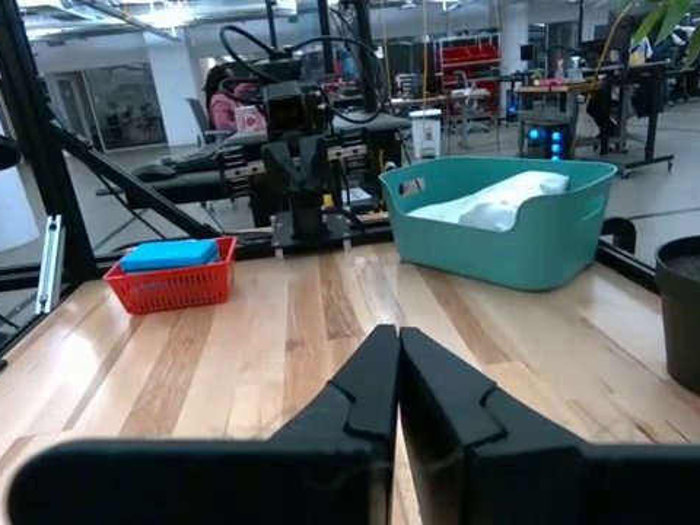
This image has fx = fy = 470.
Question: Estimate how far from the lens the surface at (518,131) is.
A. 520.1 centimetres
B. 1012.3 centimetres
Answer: A. 520.1 centimetres

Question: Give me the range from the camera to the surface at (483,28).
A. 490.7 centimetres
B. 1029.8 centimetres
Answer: A. 490.7 centimetres

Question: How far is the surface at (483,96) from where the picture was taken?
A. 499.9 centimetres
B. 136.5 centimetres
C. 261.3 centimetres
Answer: A. 499.9 centimetres

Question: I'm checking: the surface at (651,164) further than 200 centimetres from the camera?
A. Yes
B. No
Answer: A. Yes

